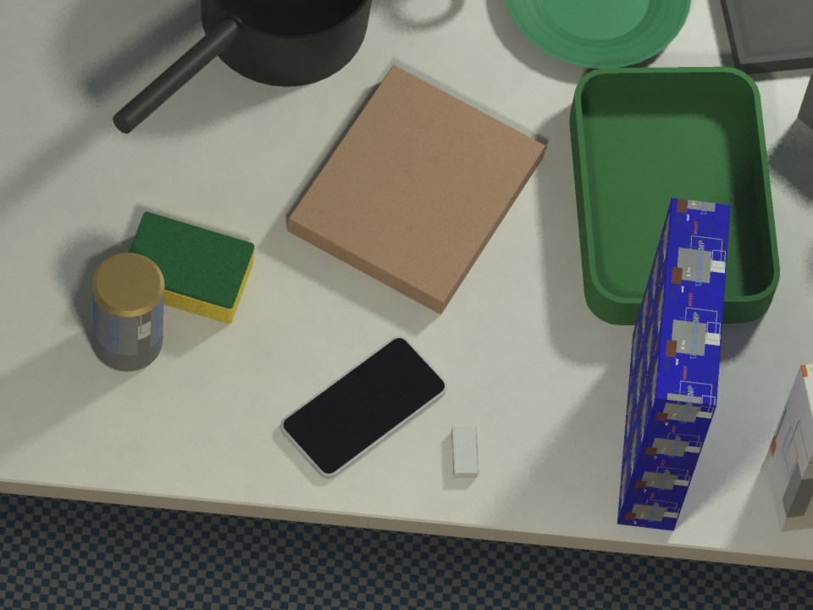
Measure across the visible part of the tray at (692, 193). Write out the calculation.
Physical size: about 18.7 cm
Edge pixels: (577, 204), (770, 187)
Size in pixels = sqrt((770 - 577)^2 + (204 - 187)^2) = 194 px
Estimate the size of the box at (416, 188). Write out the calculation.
Physical size: about 17.4 cm
Edge pixels: (342, 140), (490, 236)
Size in pixels = sqrt((490 - 342)^2 + (236 - 140)^2) = 176 px
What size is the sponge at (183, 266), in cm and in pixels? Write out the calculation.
Physical size: about 11.4 cm
Edge pixels: (129, 250), (244, 284)
Size in pixels = sqrt((244 - 129)^2 + (284 - 250)^2) = 120 px
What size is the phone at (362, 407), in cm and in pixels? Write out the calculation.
Physical size: about 15.2 cm
Edge pixels: (301, 453), (425, 361)
Size in pixels = sqrt((425 - 301)^2 + (453 - 361)^2) = 154 px
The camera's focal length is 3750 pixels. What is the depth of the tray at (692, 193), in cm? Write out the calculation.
Depth = focal length * physical size / size in pixels = 3750 * 18.7 / 194 = 361.5 cm
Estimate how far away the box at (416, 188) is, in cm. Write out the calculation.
Depth = focal length * physical size / size in pixels = 3750 * 17.4 / 176 = 370.7 cm
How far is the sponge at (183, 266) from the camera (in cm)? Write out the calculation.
Depth = focal length * physical size / size in pixels = 3750 * 11.4 / 120 = 356.2 cm
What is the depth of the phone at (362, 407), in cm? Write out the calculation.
Depth = focal length * physical size / size in pixels = 3750 * 15.2 / 154 = 370.1 cm
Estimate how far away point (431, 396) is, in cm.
351.3
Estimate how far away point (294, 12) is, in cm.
369.7
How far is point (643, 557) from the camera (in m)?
4.165
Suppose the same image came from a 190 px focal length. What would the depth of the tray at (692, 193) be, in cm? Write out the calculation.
Depth = focal length * physical size / size in pixels = 190 * 18.7 / 194 = 18.3 cm
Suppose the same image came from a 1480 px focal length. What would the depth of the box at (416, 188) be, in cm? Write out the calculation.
Depth = focal length * physical size / size in pixels = 1480 * 17.4 / 176 = 146.3 cm
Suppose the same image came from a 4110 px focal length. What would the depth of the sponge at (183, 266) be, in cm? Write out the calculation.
Depth = focal length * physical size / size in pixels = 4110 * 11.4 / 120 = 390.4 cm
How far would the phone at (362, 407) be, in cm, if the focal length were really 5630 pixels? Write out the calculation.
Depth = focal length * physical size / size in pixels = 5630 * 15.2 / 154 = 555.7 cm
